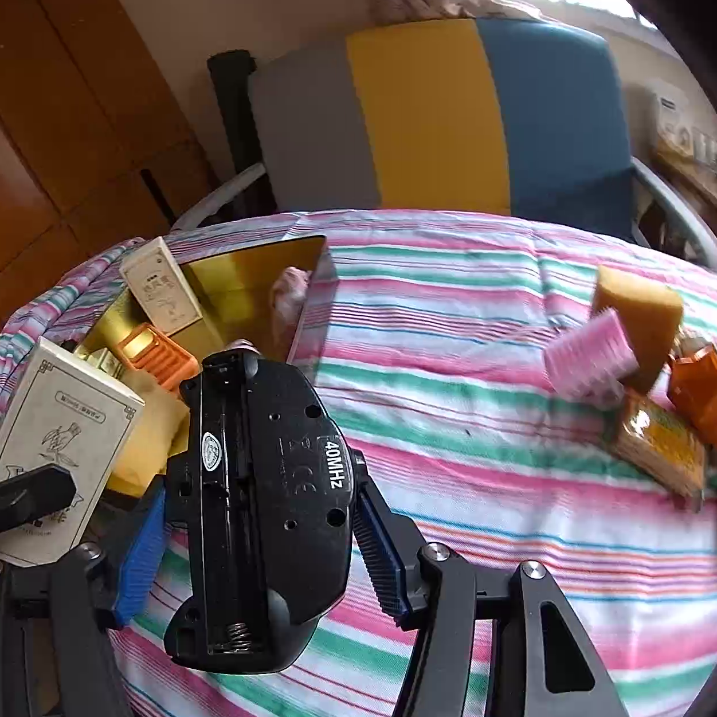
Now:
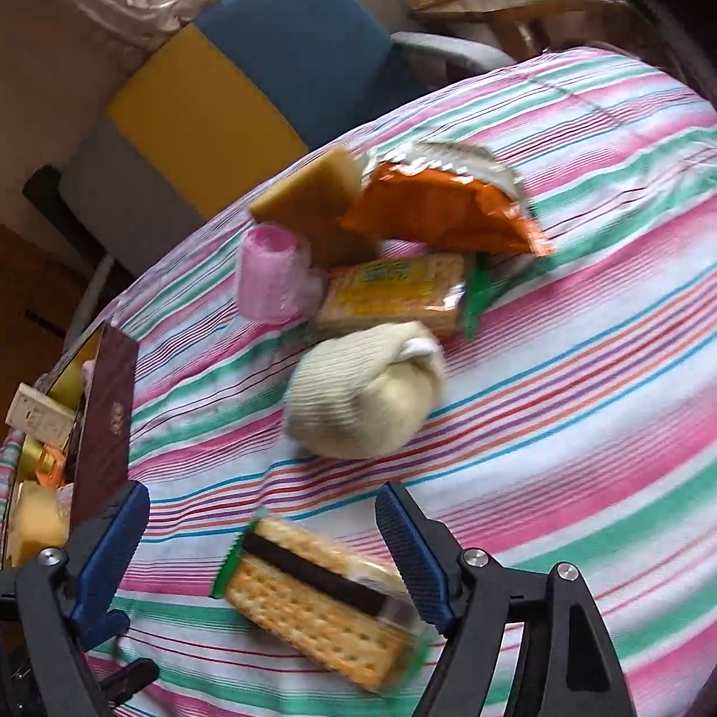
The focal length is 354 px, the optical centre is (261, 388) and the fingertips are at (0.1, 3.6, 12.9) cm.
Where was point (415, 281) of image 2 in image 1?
[684, 445]
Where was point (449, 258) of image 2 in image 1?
[702, 442]
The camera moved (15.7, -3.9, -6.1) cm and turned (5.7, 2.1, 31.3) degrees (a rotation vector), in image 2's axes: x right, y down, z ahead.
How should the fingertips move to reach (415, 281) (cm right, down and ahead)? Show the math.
In image 1: (684, 445)
Lens distortion: too large to triangulate
Estimated depth ~ 16.8 cm
Right of the camera ~ 8.1 cm
Down from the camera ~ -5.6 cm
From the fingertips = (right, down, depth) - fingertips = (8.1, -5.6, 16.8) - (0.1, 3.6, 12.9) = (8.0, -9.2, 3.9) cm
Between the fingers? no
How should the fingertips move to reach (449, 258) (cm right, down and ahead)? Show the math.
In image 1: (702, 442)
Lens distortion: too large to triangulate
Estimated depth ~ 16.0 cm
Right of the camera ~ 10.0 cm
Down from the camera ~ -6.9 cm
From the fingertips = (right, down, depth) - fingertips = (10.0, -6.9, 16.0) - (0.1, 3.6, 12.9) = (9.9, -10.5, 3.1) cm
Between the fingers? no
